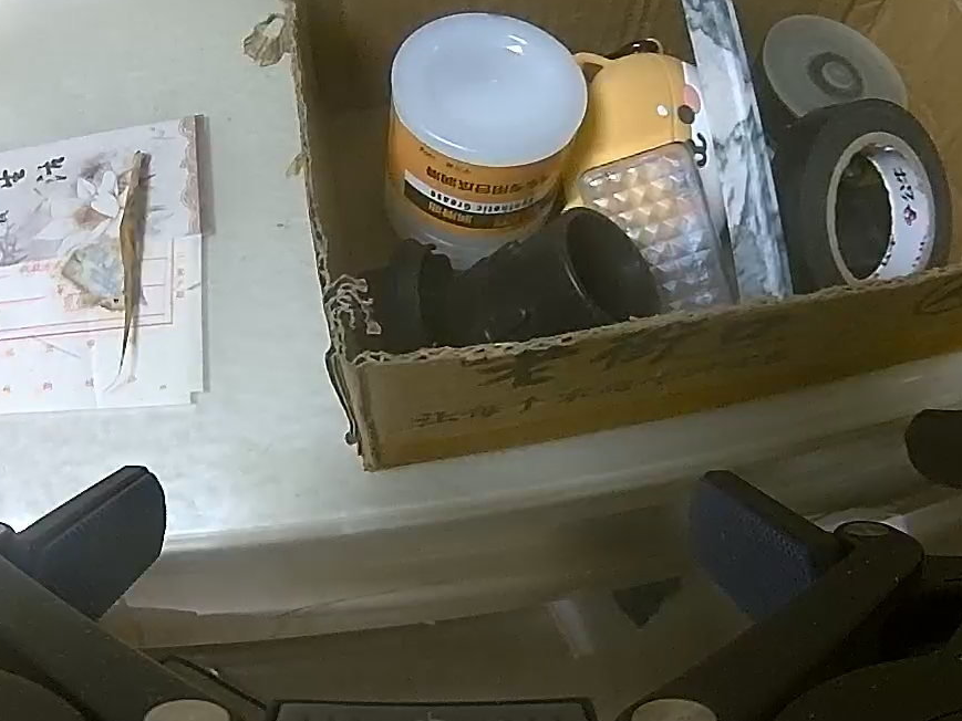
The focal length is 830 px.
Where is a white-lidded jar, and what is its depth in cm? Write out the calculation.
Location: (487, 93)
Edges: (389, 136), (569, 145)
Size in the image = √((569 − 389)² + (145 − 136)²) = 180 px
True size ≈ 4.7 cm
Distance from the camera = focal length × true size / size in the image = 830 × 4.7 / 180 = 21.7 cm
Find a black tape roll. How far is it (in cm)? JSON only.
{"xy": [880, 233], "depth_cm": 24.2}
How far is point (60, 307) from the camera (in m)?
0.25
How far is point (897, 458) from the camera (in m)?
0.26
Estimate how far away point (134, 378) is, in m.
0.24
